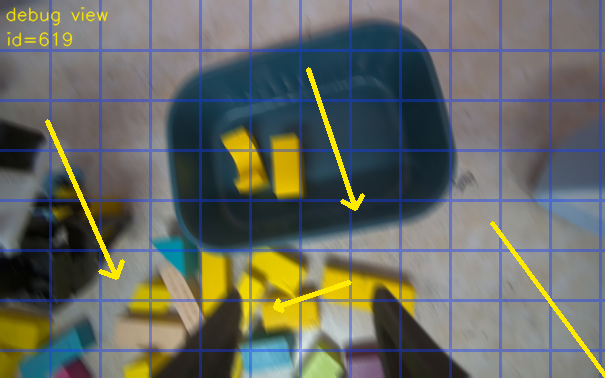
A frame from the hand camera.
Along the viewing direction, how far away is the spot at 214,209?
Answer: 24.2 centimetres
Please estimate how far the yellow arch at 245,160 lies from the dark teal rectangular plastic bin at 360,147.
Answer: 12.9 centimetres
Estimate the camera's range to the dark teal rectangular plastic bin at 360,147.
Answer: 23.8 centimetres
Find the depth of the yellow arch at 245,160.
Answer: 23.6 centimetres
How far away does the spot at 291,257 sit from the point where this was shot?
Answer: 23.8 centimetres
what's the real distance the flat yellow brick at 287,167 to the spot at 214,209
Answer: 9.9 centimetres
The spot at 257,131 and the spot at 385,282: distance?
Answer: 21.0 centimetres
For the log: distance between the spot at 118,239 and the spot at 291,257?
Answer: 23.0 centimetres
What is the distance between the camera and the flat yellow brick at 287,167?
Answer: 21.9 centimetres
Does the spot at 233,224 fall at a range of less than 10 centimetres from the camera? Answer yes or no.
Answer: No
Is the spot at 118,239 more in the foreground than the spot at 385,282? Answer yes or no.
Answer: No
